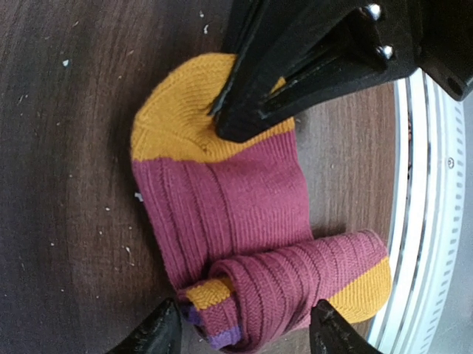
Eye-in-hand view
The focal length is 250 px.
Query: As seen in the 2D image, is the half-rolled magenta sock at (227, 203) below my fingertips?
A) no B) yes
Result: A) no
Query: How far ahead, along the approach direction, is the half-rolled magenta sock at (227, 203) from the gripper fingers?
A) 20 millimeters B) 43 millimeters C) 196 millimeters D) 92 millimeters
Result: A) 20 millimeters
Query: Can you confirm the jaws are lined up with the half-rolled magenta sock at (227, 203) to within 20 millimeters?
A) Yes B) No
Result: B) No
